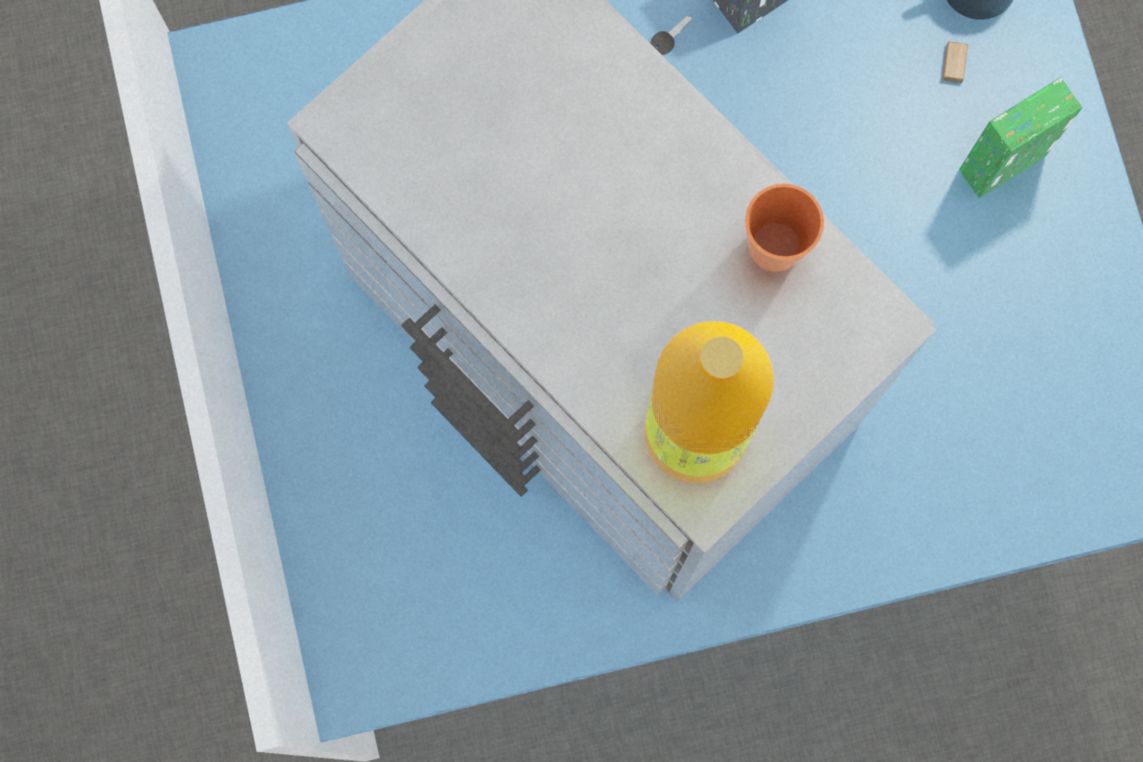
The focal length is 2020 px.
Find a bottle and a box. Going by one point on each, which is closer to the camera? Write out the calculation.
Bottle: pixel (706, 401), depth ≈ 145.4 cm
Box: pixel (1020, 137), depth ≈ 209.3 cm
Depths: 145.4 < 209.3
Answer: bottle
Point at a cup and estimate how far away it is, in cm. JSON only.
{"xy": [782, 226], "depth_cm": 175.3}
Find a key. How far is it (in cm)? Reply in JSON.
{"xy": [667, 37], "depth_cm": 229.1}
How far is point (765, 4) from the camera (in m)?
2.258
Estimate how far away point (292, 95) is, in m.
2.282
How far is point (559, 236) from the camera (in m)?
1.756
